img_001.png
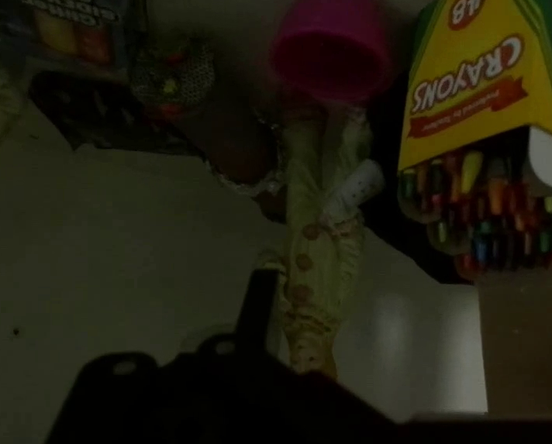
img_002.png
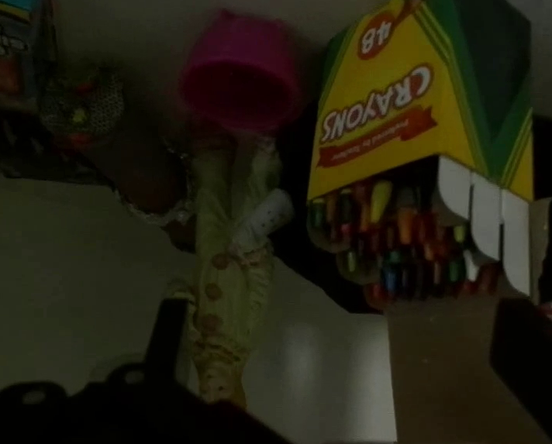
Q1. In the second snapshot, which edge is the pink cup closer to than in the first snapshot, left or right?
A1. Left

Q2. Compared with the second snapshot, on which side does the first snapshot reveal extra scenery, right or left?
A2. Left

